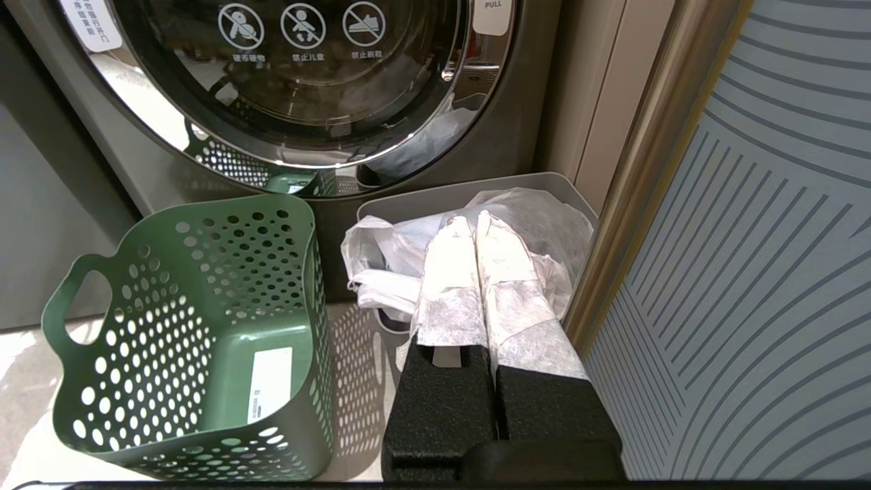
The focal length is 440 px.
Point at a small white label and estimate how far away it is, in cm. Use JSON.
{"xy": [270, 373], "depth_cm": 81.0}
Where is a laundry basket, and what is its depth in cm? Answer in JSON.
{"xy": [207, 356], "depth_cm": 79.6}
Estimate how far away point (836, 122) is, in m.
0.206
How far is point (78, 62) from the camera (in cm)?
53.5
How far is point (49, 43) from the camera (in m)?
0.523
